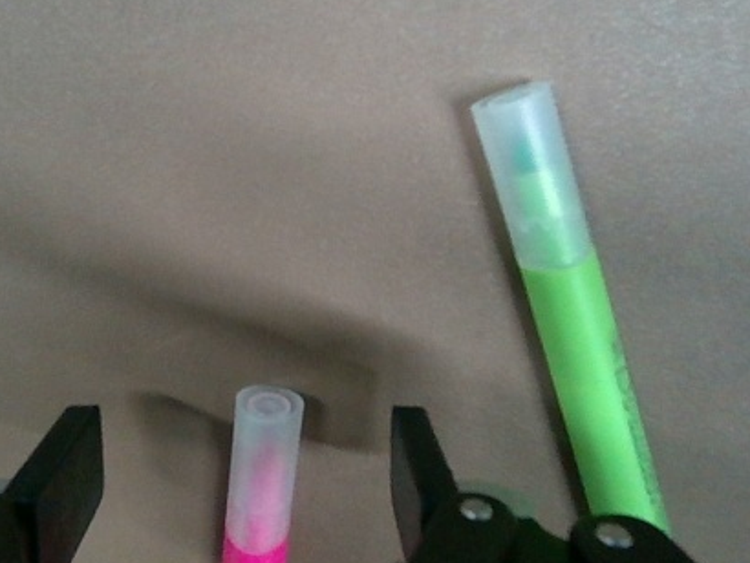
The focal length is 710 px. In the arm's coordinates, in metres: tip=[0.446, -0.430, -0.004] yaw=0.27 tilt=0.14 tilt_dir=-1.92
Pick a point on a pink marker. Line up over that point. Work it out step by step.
Pink marker: at (258, 521)
Where the gripper would land: (246, 467)
Gap right in the picture ≈ 0.004 m
Gap up in the picture ≈ -0.013 m
Picture right, in the arm's axes = (cos(yaw), sin(yaw)) = (cos(0.27), sin(0.27)) = (0.964, 0.267)
Picture up, in the arm's axes = (-sin(yaw), cos(yaw)) = (-0.267, 0.964)
Move = gap right × picture right + gap up × picture up = 0.004 × (0.964, 0.267) + (-0.013) × (-0.267, 0.964) = (0.007, -0.011) m
Target = tip + move = (0.446, -0.430) + (0.007, -0.011) = (0.453, -0.441) m
Distance to move = √(0.007² + (-0.011)²) = 0.013 m
Already lined up (within 0.02 m)? 0.013 < 0.02, so yes
